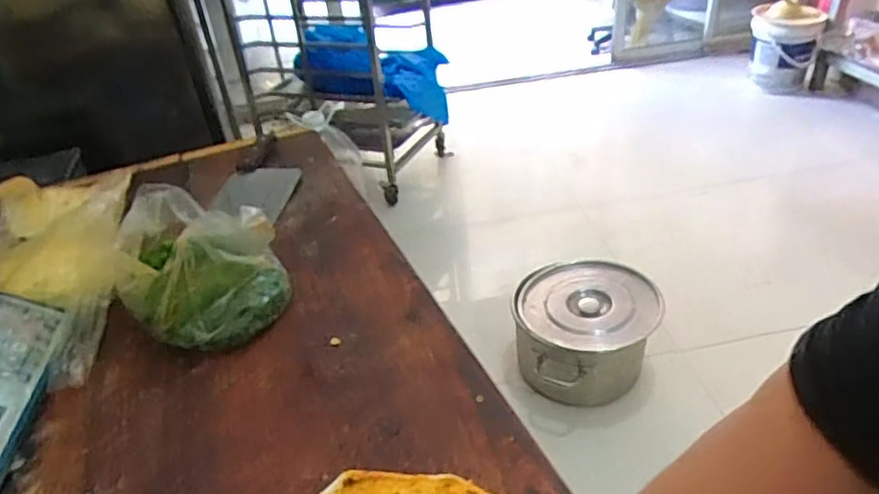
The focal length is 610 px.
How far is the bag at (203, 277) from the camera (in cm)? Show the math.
Endpoints: (115, 285), (291, 284)
Real size ≈ 20.6 cm
Size in the image = √((291 - 115)² + (285 - 284)²) = 176 px
Distance = focal length · real size / size in the image = 610 · 20.6 / 176 = 71.4 cm
